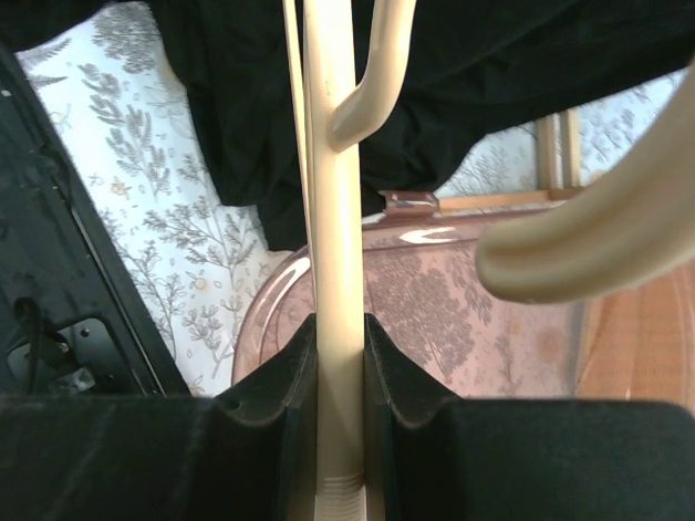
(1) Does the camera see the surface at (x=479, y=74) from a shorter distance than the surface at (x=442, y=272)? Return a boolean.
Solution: True
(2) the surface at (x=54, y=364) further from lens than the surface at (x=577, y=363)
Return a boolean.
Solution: False
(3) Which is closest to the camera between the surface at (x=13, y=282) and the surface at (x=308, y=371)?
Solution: The surface at (x=308, y=371)
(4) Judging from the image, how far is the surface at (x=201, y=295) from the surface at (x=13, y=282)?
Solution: 13.4cm
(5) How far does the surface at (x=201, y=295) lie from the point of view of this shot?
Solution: 35.8cm
